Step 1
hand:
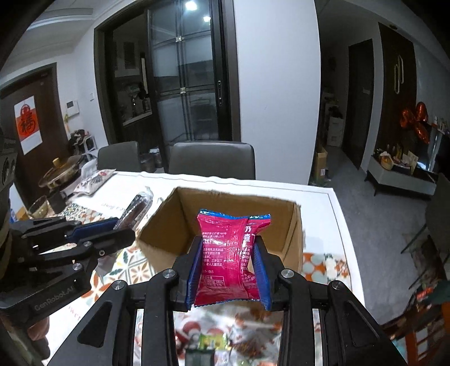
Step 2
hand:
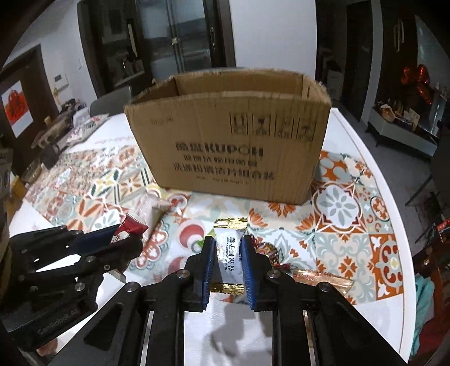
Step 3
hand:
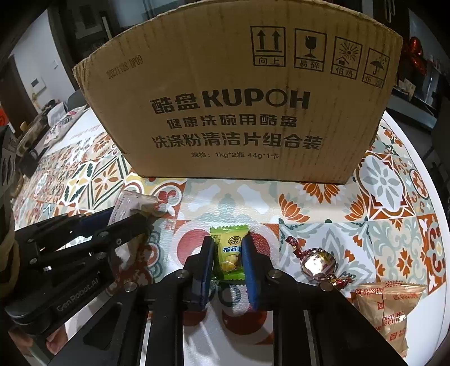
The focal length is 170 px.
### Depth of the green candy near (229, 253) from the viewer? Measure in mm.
approximately 117 millimetres

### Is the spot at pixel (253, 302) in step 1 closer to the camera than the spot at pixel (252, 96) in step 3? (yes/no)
no

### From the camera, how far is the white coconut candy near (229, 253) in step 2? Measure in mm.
approximately 114 millimetres

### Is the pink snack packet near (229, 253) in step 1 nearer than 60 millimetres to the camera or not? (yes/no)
no

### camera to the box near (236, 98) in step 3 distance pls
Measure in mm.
approximately 91 millimetres

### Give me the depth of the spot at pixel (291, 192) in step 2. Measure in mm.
approximately 210 millimetres

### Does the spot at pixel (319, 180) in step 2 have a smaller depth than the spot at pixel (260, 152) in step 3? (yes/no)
no

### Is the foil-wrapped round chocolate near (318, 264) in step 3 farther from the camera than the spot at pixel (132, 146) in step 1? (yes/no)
no

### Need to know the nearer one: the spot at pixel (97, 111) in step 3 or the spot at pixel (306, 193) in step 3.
the spot at pixel (97, 111) in step 3

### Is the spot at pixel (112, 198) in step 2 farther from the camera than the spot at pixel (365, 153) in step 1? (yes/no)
no

